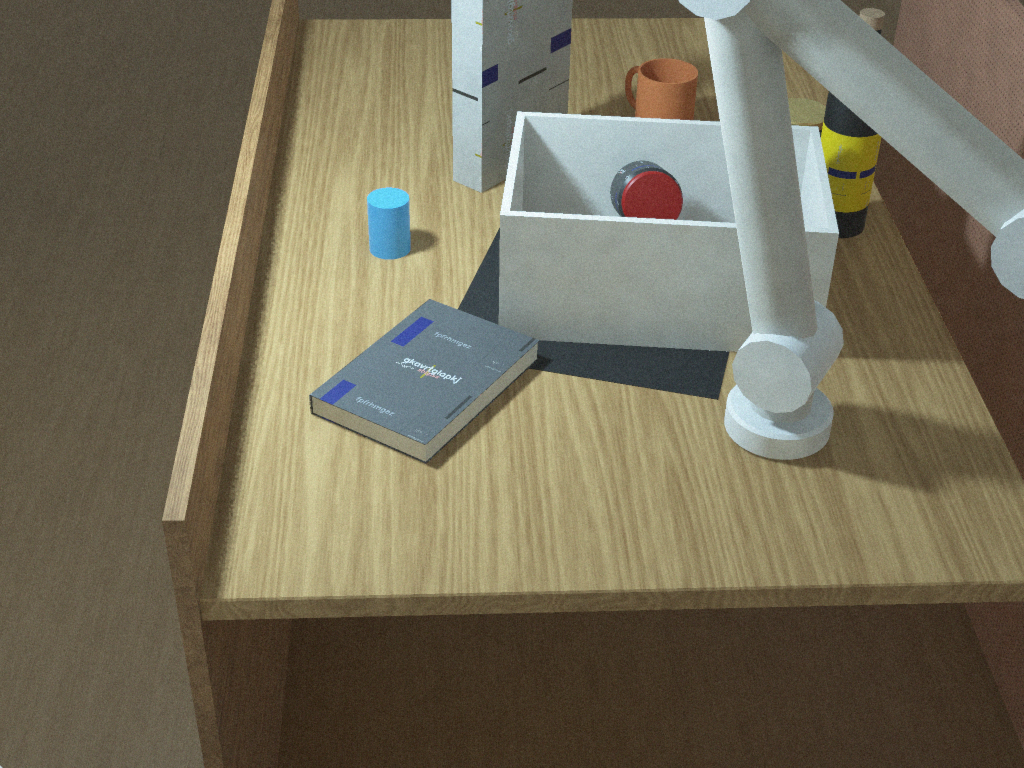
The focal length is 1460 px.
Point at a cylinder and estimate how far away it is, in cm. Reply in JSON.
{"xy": [389, 223], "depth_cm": 185.8}
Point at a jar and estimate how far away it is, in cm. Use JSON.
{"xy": [646, 192], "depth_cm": 176.1}
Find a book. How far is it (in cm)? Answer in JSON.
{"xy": [425, 379], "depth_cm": 163.9}
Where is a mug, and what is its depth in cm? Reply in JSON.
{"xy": [663, 89], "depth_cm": 209.7}
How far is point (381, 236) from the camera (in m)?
1.87
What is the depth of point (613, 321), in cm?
172.6
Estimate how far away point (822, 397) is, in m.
1.61
